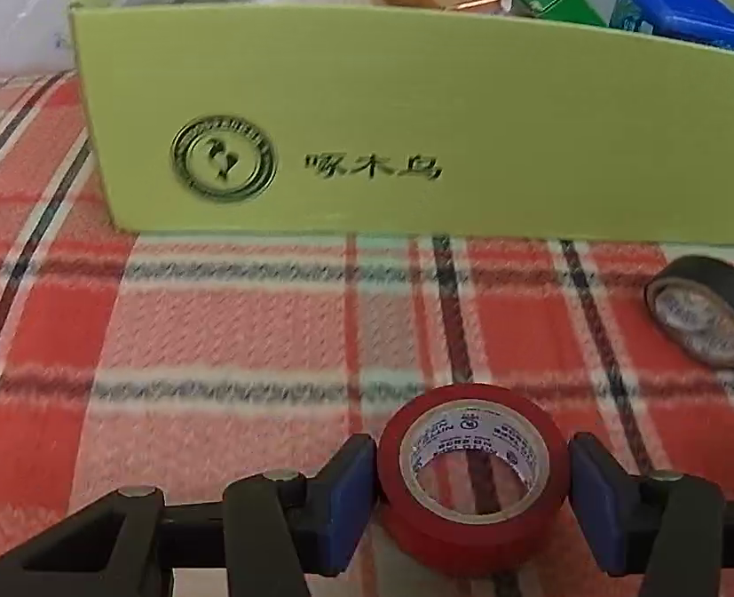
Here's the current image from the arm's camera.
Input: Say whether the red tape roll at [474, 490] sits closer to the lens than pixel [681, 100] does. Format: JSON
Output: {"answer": true}
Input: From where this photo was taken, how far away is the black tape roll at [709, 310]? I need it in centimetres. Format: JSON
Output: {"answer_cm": 19.7}
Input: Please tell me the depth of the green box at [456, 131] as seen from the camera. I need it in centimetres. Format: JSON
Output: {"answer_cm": 20.7}
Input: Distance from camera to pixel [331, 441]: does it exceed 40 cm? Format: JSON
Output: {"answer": false}
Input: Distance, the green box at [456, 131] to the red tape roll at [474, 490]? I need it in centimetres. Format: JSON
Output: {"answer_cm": 11.2}
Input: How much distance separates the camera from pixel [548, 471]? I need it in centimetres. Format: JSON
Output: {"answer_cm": 14.0}
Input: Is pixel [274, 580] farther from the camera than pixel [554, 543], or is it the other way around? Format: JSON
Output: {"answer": "pixel [554, 543]"}
